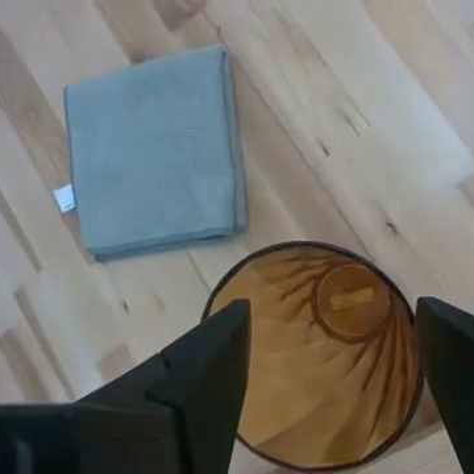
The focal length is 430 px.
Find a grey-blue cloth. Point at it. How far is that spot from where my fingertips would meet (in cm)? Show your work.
Where the fingertips would meet: at (333, 311), depth ≈ 10.9 cm
Grey-blue cloth: at (157, 170), depth ≈ 34.2 cm
Ahead = object depth − fingertip depth = 34.2 − 10.9 = 23.3 cm
Right of the fingertips ≈ -11.9 cm
Down from the fingertips ≈ -7.3 cm
Total distance = √(ahead² + right² + down²) = √(23.3² + (-11.9)² + (-7.3)²) = 27.2 cm
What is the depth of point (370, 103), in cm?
31.4
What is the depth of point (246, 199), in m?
0.339
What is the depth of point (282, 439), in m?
0.178
